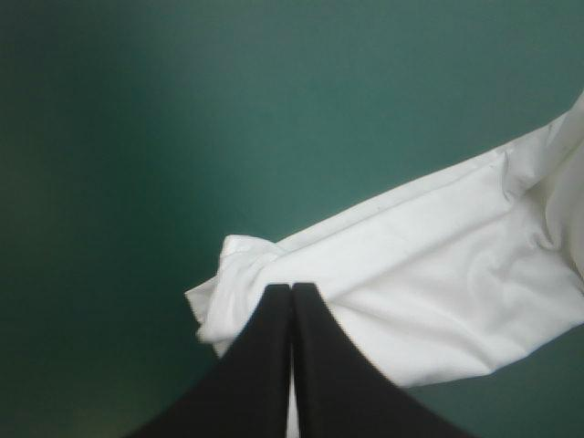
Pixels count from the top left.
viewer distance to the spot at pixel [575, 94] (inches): 15.4
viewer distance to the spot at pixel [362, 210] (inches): 14.3
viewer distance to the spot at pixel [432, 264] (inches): 14.0
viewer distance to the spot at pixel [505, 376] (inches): 13.2
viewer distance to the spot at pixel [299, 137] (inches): 15.0
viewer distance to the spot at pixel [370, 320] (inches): 13.5
